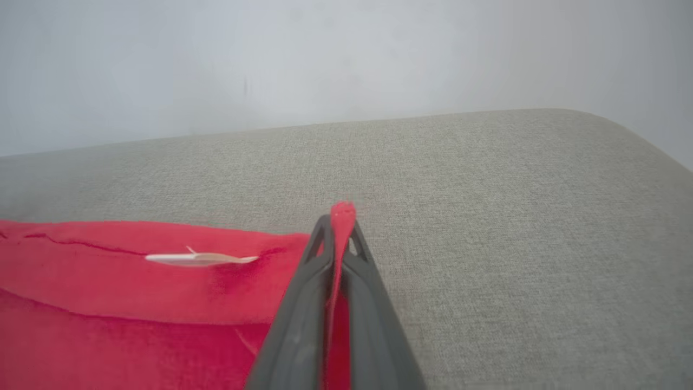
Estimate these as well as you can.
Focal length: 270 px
Which of the spot at (x=234, y=234) or the spot at (x=145, y=15) is the shorter distance from the camera? The spot at (x=234, y=234)
If you measured from the camera, would the spot at (x=269, y=145) or the spot at (x=223, y=277) be closer? The spot at (x=223, y=277)
the depth at the spot at (x=133, y=315)? A rough figure will do. Don't use digits. One hundred thirty-five millimetres
